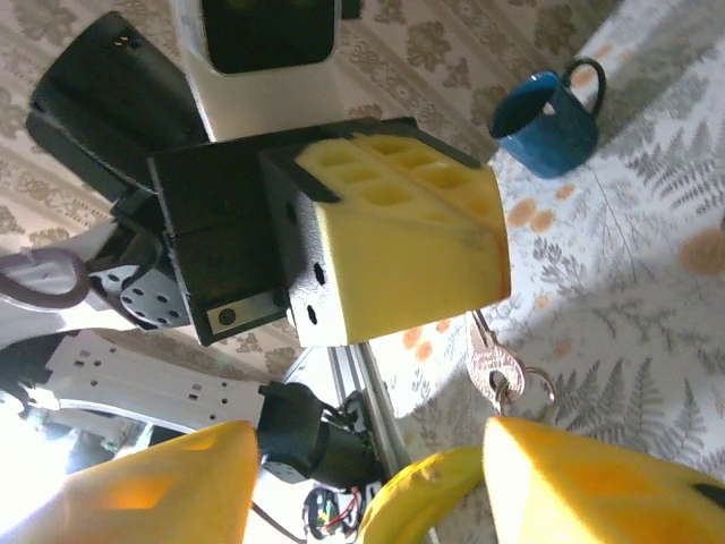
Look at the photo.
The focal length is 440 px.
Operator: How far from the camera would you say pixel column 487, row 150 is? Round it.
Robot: Approx. 72 centimeters.
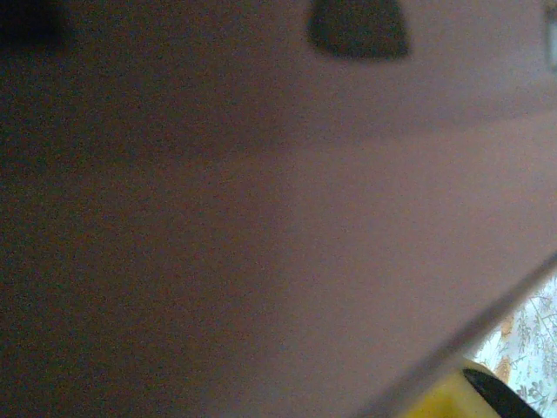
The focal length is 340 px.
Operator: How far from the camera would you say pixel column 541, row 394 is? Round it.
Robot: Approx. 30 centimeters.
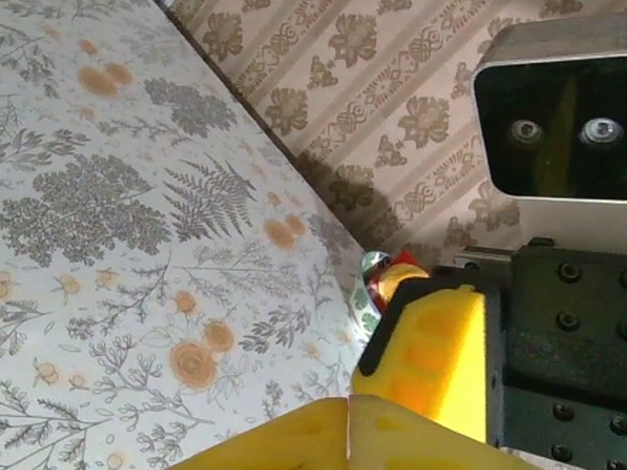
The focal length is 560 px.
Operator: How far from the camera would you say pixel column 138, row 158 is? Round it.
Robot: Approx. 53 centimeters.
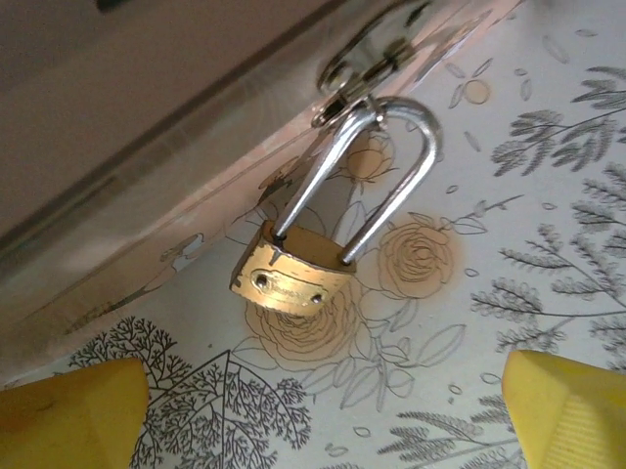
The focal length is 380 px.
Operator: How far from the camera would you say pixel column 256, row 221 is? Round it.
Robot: Approx. 13 centimeters.
